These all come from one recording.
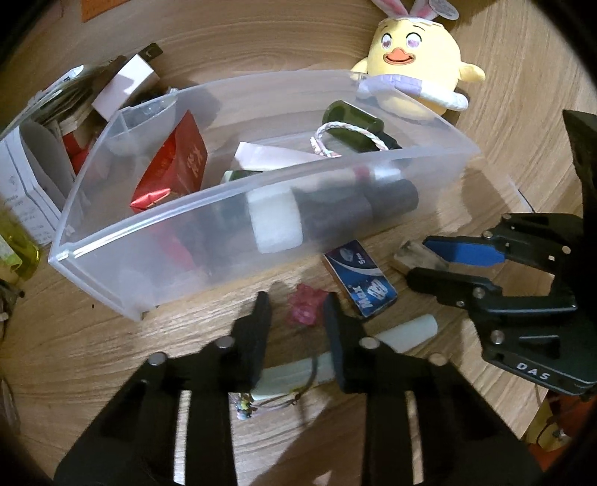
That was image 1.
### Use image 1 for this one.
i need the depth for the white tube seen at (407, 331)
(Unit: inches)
Looks like 4 inches.

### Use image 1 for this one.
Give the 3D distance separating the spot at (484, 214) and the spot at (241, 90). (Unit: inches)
Close to 11 inches.

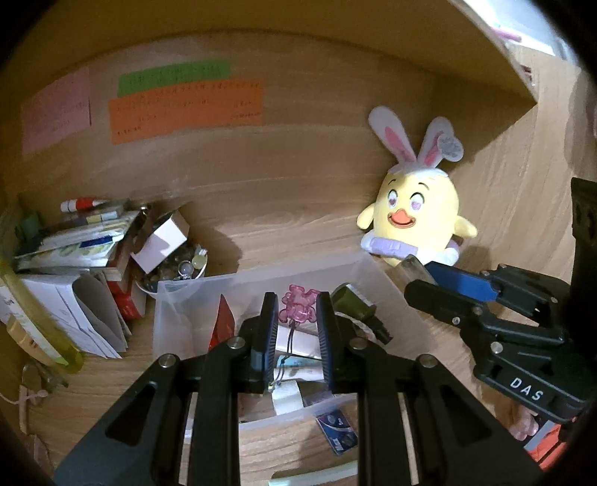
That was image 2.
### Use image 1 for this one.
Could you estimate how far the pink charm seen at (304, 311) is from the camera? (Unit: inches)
5 inches.

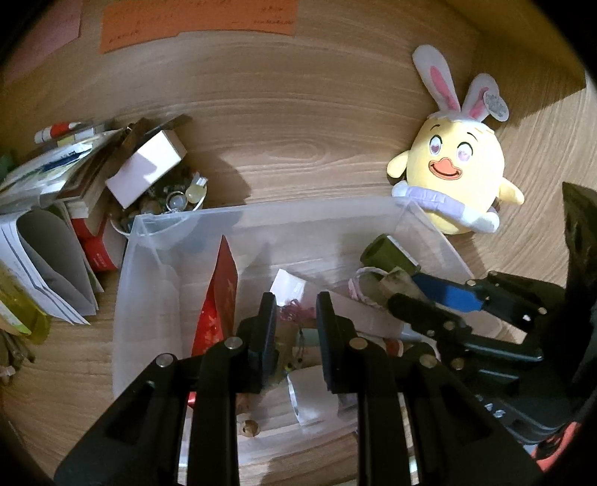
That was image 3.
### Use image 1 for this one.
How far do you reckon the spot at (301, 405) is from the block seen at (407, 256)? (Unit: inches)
They're about 4 inches apart.

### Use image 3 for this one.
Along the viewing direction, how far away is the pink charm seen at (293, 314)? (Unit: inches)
That's 7 inches.

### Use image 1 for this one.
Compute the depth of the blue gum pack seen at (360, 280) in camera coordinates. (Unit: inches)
Roughly 5 inches.

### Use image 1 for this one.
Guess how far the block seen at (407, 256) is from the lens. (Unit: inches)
The depth is 5 inches.

